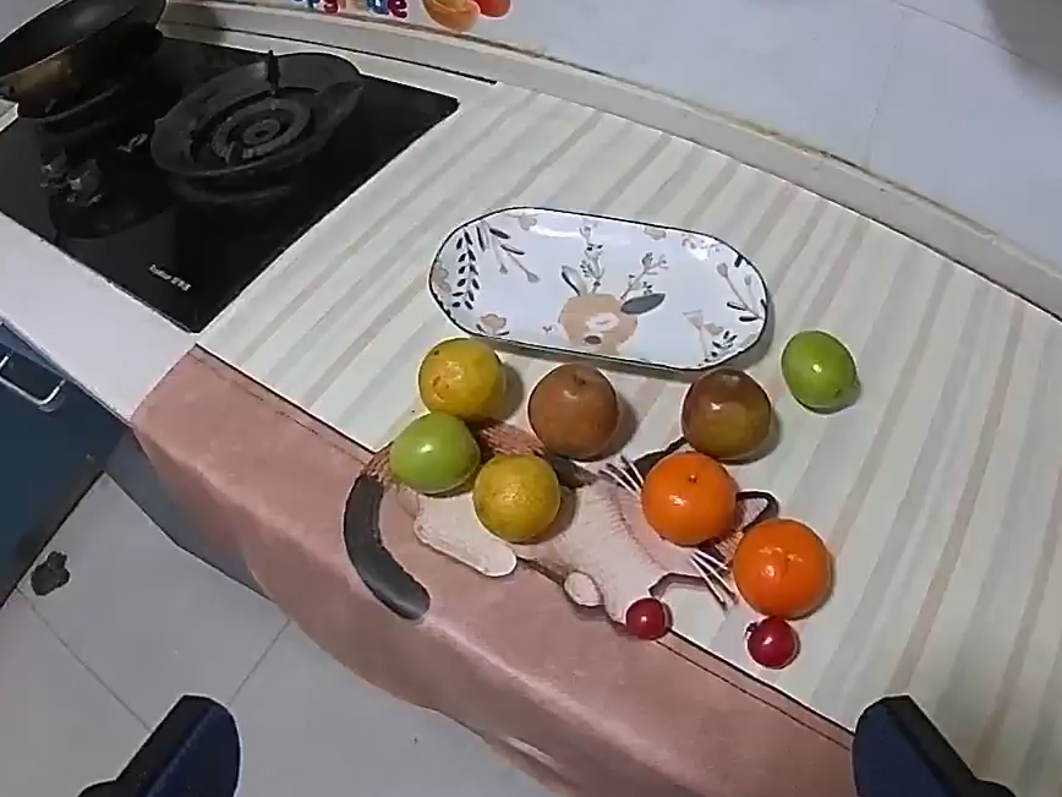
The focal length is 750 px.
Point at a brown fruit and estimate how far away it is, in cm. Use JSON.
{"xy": [574, 404], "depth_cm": 49.8}
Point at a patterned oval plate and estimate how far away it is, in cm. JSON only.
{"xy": [560, 282], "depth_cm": 61.9}
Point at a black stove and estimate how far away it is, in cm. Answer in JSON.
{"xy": [78, 178], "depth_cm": 69.4}
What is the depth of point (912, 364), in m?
0.581
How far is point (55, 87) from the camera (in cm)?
73.2
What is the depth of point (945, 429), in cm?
54.9
